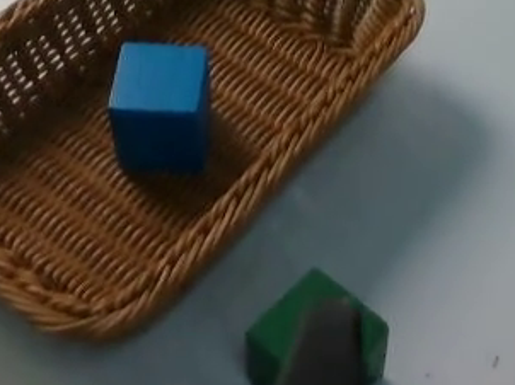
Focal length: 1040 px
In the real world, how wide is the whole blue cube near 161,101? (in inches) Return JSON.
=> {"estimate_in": 2.1}
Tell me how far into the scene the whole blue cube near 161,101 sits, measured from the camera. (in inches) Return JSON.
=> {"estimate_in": 22.1}
